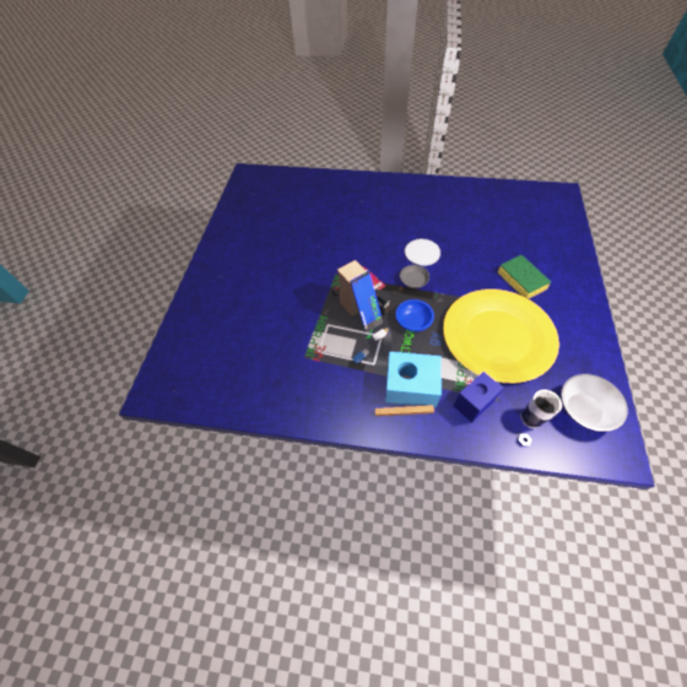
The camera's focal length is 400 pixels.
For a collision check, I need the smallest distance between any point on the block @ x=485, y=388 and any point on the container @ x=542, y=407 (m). 0.053
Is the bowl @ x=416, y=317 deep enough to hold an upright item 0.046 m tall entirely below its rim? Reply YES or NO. NO
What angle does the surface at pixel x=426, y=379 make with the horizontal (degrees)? 0
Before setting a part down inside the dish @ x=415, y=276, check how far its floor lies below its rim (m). 0.013
